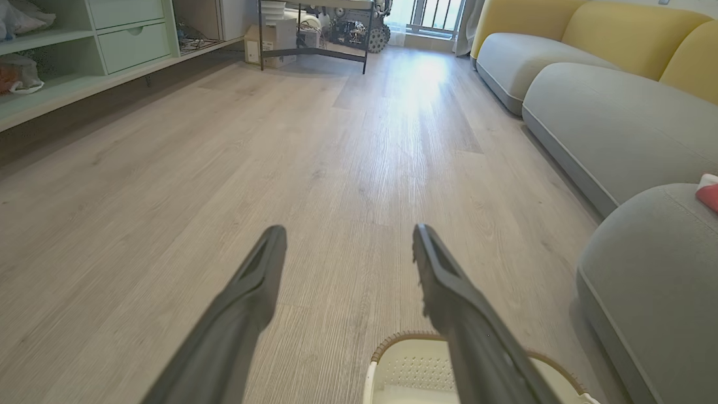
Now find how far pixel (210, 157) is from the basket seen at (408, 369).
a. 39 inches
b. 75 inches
a.

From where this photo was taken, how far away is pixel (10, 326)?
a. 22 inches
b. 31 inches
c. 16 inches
a.

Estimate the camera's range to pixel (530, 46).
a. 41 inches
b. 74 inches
b.

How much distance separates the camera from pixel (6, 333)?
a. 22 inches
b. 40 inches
a.

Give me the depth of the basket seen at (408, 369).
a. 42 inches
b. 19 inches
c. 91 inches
b.

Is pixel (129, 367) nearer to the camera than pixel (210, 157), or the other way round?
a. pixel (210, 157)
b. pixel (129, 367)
b.

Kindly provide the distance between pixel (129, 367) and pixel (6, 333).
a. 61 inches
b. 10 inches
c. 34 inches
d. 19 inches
b.

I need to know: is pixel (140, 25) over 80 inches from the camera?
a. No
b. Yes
a.

